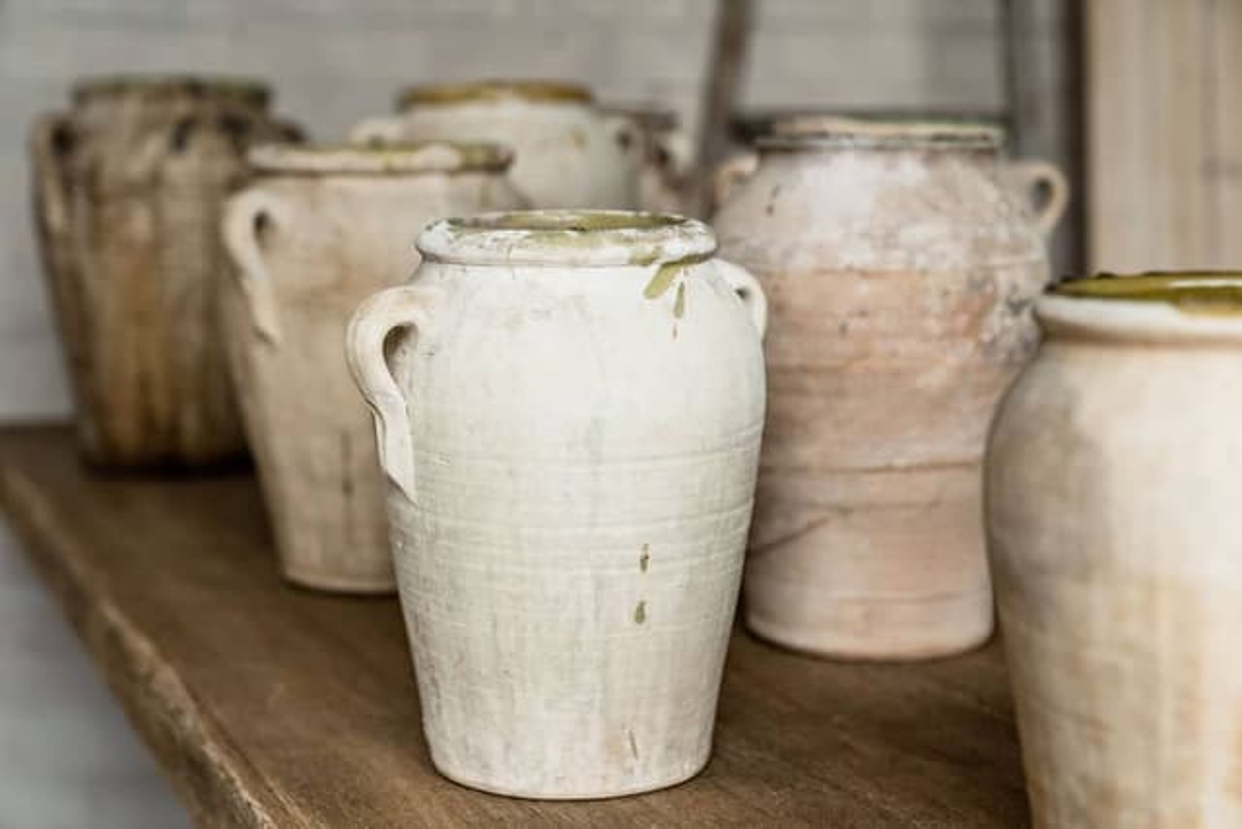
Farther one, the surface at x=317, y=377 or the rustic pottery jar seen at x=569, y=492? surface at x=317, y=377
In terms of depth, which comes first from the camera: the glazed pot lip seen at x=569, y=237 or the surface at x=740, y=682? glazed pot lip seen at x=569, y=237
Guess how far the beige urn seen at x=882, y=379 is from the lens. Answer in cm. 174
